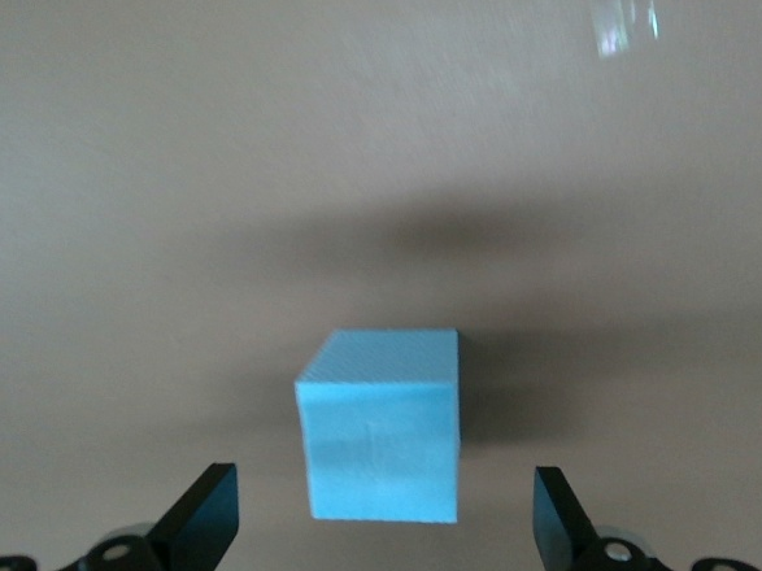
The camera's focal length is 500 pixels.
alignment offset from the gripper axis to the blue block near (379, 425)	0.4cm left, then 0.9cm up
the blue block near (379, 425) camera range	18.7cm
